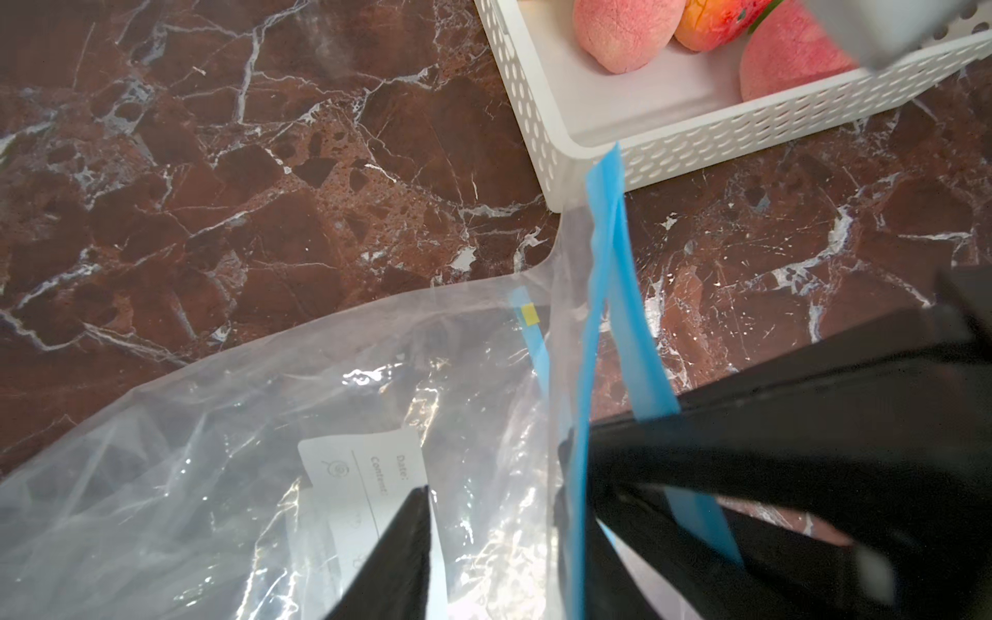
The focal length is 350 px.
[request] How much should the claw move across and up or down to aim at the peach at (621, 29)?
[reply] 89 mm to the right, 141 mm up.
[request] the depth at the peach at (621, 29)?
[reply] 242 mm.
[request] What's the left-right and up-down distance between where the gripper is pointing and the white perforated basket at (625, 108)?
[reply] 106 mm to the right, 96 mm up.
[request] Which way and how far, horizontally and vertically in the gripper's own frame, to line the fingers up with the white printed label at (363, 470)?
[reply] 84 mm to the left, 99 mm down.
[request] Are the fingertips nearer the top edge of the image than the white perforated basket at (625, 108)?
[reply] No.
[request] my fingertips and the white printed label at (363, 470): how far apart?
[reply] 159 mm.
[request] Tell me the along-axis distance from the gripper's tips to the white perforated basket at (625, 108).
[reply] 255 mm.
